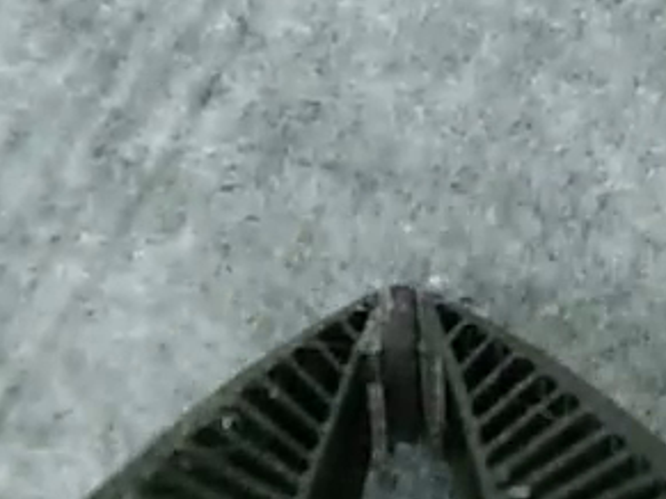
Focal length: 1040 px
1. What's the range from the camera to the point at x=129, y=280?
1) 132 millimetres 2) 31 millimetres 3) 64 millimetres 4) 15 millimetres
1
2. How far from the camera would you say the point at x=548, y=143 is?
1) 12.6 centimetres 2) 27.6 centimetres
1
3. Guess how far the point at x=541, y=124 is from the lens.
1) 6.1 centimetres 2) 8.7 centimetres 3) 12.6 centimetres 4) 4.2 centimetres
3
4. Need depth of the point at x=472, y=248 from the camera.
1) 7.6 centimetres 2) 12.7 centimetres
2
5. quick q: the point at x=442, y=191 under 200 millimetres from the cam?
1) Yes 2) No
1
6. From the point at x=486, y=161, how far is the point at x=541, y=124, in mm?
8 millimetres.
